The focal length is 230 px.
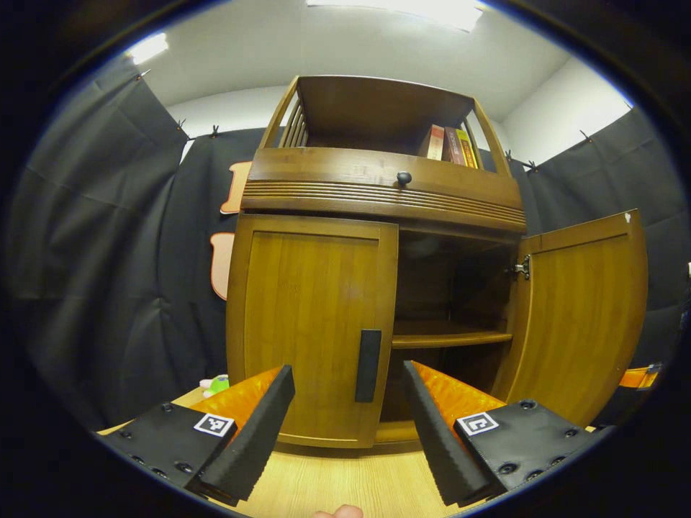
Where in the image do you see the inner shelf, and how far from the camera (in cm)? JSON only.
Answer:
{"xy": [451, 338], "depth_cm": 36.8}

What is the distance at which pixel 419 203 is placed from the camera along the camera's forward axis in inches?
14.80

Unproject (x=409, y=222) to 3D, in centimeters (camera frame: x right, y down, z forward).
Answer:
(11.0, -7.1, 38.0)

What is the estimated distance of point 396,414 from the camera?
475 mm

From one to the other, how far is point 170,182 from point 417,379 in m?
1.273

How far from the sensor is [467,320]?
576 mm

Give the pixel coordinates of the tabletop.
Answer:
(347, 482)

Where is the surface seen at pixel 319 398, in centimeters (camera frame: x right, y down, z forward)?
(-4.5, 27.6, 33.3)

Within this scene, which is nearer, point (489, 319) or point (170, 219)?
point (489, 319)

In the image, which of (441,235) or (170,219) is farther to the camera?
(170,219)

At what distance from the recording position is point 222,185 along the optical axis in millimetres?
923

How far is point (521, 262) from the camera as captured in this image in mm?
366

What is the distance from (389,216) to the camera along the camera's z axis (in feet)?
1.236

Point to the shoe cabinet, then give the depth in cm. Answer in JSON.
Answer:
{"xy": [383, 191], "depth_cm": 38.0}

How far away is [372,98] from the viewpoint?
601 mm

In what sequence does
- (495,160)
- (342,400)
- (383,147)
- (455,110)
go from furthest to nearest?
(383,147), (455,110), (495,160), (342,400)

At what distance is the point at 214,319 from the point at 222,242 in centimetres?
38.9

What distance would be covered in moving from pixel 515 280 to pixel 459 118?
0.668 meters

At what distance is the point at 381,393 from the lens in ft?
1.105

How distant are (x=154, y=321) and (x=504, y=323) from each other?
1.209 m
